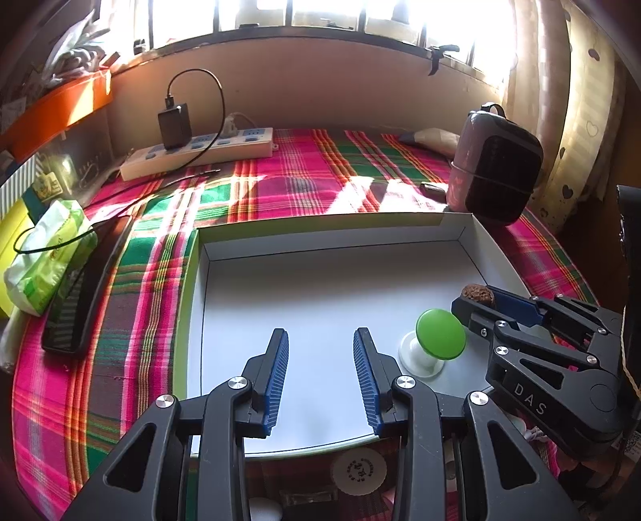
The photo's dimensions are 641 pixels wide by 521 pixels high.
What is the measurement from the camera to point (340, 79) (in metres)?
0.374

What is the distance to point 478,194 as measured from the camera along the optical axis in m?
0.221

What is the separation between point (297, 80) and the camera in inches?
14.41

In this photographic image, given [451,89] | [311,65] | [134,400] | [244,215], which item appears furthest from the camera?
[451,89]

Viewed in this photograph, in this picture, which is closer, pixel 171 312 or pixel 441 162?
pixel 171 312

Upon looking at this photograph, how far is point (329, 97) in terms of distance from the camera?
401mm

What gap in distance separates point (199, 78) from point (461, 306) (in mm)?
540

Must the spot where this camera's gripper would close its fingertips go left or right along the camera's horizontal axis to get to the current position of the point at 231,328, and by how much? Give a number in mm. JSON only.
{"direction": "left", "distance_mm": 57}

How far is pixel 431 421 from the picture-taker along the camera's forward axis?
0.190 ft

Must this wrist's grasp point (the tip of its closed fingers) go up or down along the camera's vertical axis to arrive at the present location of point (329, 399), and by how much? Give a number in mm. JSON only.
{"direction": "down", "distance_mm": 37}

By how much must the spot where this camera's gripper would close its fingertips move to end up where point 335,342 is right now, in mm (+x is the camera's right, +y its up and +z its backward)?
(10, -9, -20)

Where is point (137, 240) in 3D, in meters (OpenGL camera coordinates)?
(-0.184, 0.032, -0.197)

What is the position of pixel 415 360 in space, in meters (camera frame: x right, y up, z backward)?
(0.059, -0.055, -0.139)

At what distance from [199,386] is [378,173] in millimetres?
313

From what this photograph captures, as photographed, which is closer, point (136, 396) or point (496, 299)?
point (136, 396)

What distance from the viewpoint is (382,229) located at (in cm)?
19.6

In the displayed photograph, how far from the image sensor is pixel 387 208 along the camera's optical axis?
0.252m

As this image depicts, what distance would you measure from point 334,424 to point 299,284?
0.098 m

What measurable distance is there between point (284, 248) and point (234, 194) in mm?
112

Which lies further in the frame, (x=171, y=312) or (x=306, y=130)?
(x=306, y=130)

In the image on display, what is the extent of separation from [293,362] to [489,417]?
11.1cm

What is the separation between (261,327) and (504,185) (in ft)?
0.923

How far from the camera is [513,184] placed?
202 mm

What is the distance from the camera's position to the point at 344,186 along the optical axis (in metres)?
0.275

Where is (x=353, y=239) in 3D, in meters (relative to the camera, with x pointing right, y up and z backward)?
(0.027, 0.027, -0.196)

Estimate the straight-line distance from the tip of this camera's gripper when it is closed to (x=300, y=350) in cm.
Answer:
2.3

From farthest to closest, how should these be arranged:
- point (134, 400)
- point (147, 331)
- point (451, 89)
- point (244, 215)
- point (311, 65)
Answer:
point (451, 89) > point (311, 65) > point (244, 215) > point (147, 331) > point (134, 400)
